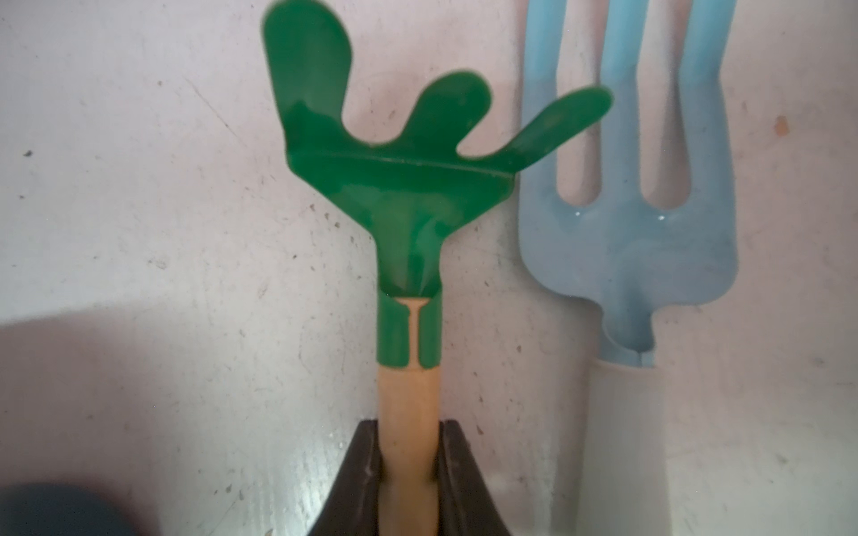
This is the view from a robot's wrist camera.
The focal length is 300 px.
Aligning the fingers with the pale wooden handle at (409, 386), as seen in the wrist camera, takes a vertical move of 26 mm up.
